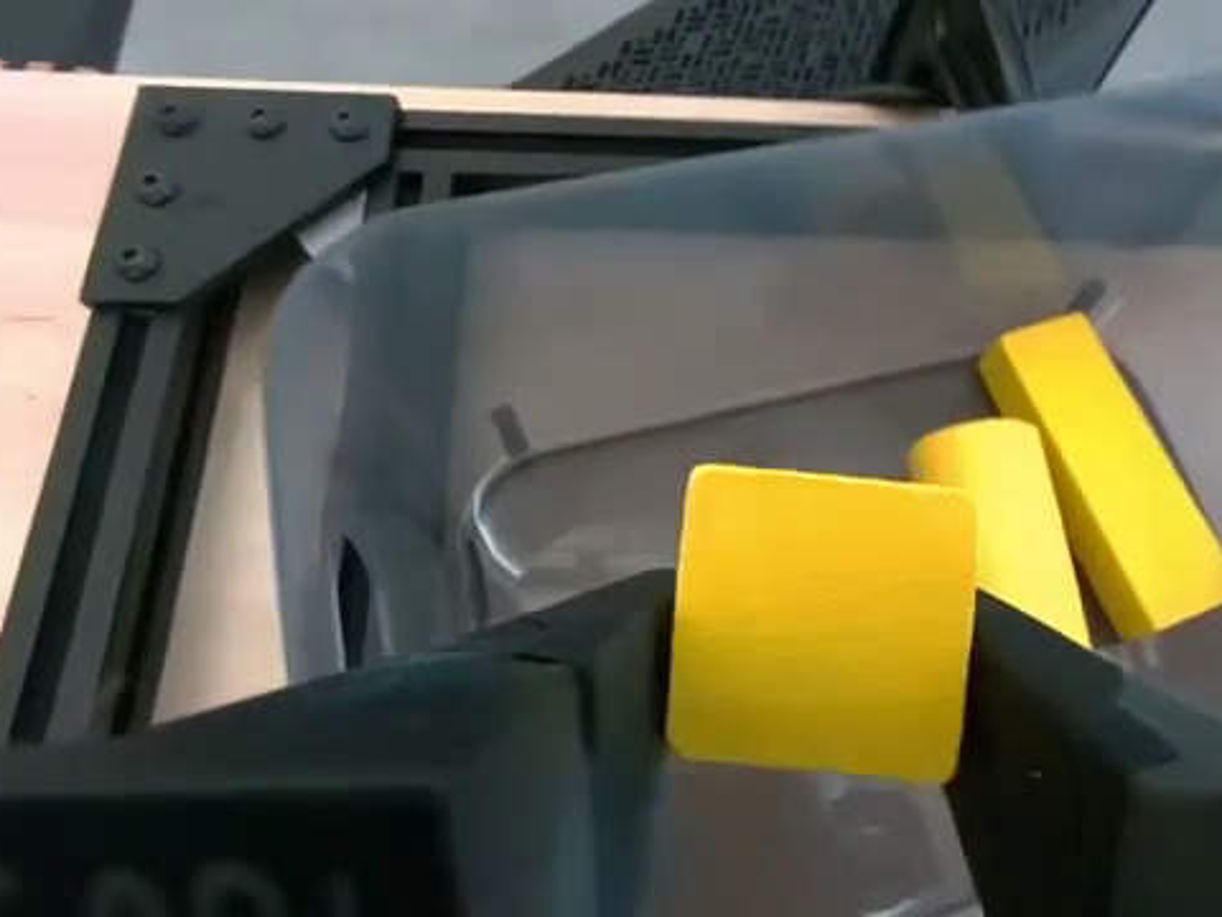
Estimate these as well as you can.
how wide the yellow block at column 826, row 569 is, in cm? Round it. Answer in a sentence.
The real width of the yellow block at column 826, row 569 is roughly 3 cm.
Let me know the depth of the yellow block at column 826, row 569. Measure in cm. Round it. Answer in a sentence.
From the viewpoint of this photo, the yellow block at column 826, row 569 is 8 cm away.
